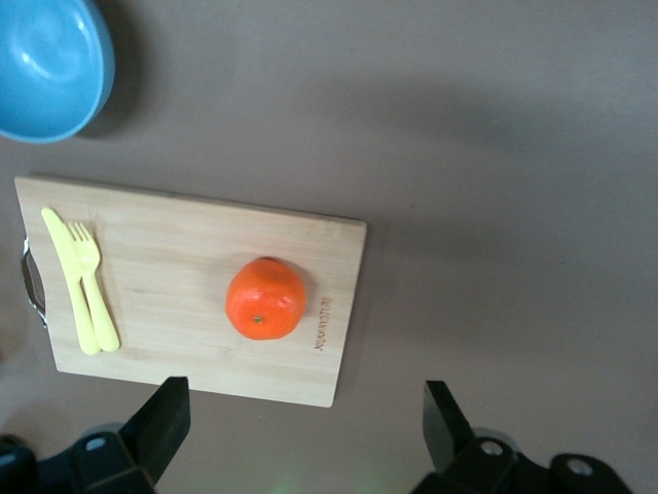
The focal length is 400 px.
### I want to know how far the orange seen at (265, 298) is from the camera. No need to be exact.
35 cm

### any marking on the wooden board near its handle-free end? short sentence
Yes, there's a small line of brown lettering near that end.

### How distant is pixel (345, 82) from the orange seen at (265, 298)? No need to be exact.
20 cm

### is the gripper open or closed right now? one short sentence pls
The gripper is open.

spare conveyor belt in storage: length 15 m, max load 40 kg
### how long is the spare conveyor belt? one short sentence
The spare conveyor belt is 15 m long.

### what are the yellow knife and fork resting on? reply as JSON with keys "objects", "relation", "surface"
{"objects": ["yellow knife", "yellow fork"], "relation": "on", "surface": "wooden cutting board"}

